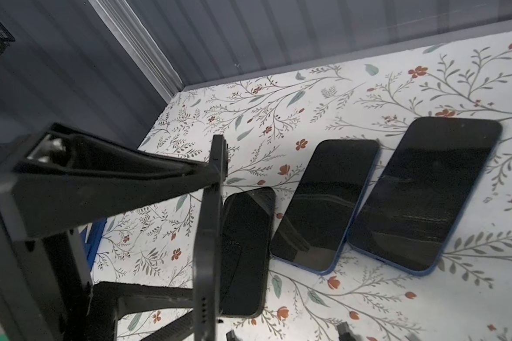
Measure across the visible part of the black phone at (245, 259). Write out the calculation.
Real size ≈ 14.4 cm
Edge pixels: (242, 317), (249, 190)
Size in pixels = √((249 − 242)² + (317 − 190)²) = 127 px
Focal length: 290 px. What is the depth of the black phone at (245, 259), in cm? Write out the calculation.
Distance from the camera = focal length × real size / size in pixels = 290 × 14.4 / 127 = 32.9 cm
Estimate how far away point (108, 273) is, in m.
0.46
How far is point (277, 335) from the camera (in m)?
0.27
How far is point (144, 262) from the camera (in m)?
0.42
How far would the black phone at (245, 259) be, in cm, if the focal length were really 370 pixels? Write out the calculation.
Distance from the camera = focal length × real size / size in pixels = 370 × 14.4 / 127 = 42.0 cm
